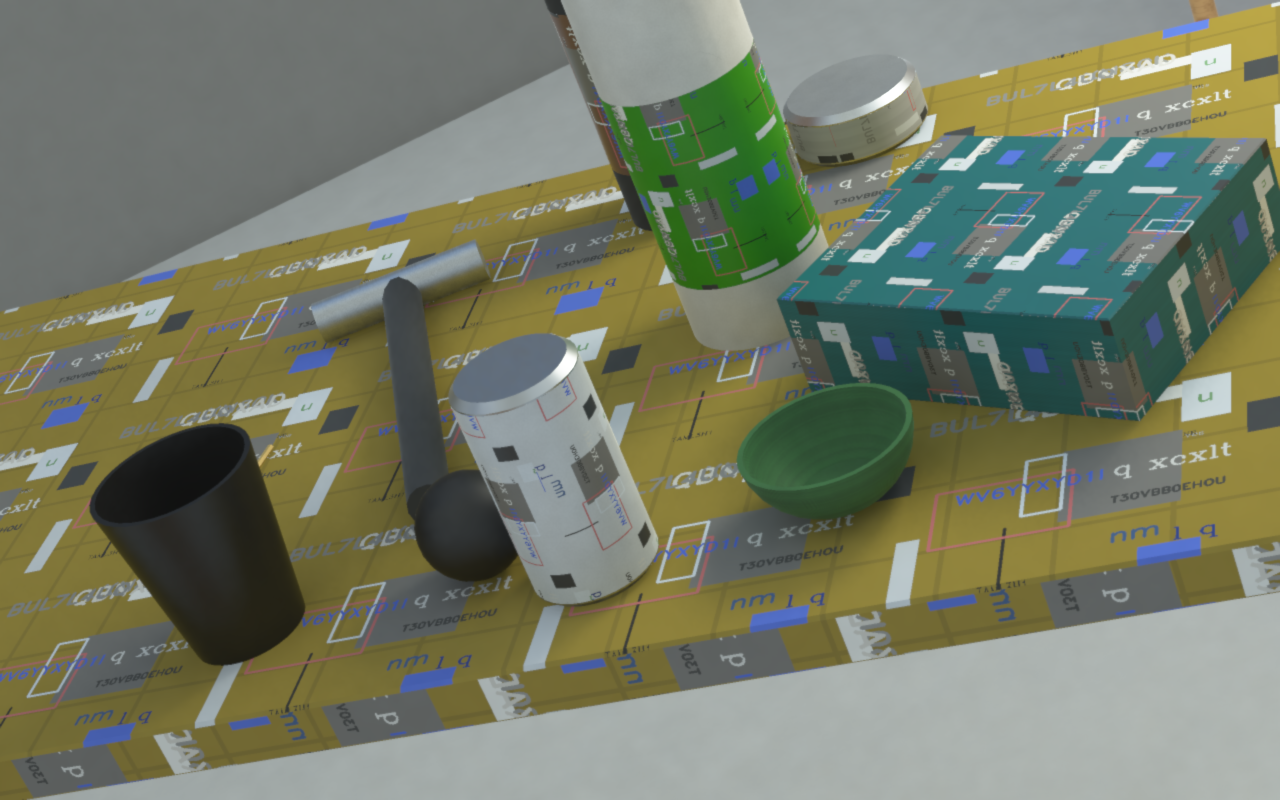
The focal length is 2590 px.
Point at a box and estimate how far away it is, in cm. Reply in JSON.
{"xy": [1040, 271], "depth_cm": 126.1}
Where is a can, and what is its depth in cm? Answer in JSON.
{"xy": [554, 469], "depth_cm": 122.0}
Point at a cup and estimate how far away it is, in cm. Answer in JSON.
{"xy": [204, 542], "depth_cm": 128.7}
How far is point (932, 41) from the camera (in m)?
3.530
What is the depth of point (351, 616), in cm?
133.2
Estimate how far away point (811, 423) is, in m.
1.289
